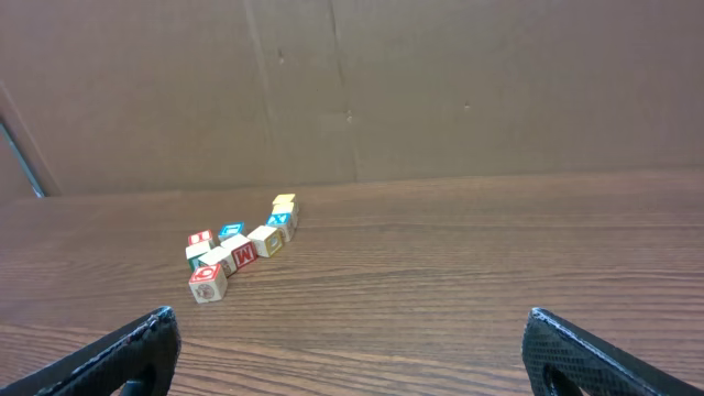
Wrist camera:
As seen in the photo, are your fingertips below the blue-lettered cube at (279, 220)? yes
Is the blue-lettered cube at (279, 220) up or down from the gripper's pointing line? down
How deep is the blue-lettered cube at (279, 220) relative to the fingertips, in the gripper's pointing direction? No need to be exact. 37 cm
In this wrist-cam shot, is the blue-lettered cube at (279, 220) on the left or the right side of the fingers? left
